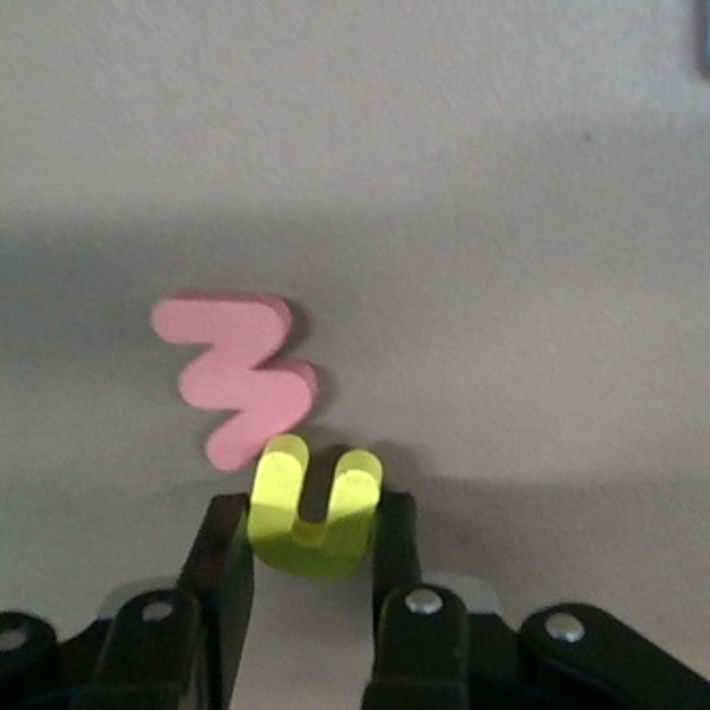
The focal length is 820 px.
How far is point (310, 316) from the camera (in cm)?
16.2
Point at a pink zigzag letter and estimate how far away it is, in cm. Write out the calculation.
Position in the image: (238, 380)
Opposite edges: (211, 296), (270, 439)
Size in pixels = √((270 − 211)² + (439 − 296)²) = 155 px
Physical size ≈ 3.0 cm
Distance from the camera = focal length × physical size ÷ size in pixels = 820 × 3.0 ÷ 155 = 15.9 cm
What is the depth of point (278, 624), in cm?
17.4
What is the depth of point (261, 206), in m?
0.159
